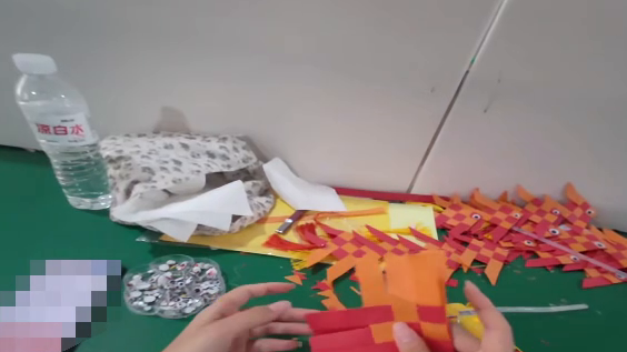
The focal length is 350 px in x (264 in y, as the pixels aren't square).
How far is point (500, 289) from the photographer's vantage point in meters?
0.403

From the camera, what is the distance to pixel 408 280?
0.220 meters

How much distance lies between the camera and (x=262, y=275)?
392mm

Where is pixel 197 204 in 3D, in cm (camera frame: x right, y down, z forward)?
(-14.7, 4.9, 45.4)

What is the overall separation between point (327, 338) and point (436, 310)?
0.086 m

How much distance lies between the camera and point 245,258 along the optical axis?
0.418 m

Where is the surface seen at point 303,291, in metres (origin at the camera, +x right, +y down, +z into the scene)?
(-0.013, 0.175, 0.375)

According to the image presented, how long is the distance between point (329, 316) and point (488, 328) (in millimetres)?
112

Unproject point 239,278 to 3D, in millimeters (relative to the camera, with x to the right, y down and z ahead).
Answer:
(-87, 155, 382)

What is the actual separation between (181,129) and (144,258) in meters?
0.276

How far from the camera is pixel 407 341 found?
21.1 cm

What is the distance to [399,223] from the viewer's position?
531 mm

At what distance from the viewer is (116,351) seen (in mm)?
280

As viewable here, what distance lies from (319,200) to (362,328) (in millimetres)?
350

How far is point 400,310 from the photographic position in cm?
22.2

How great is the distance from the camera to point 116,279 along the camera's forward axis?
35.6cm
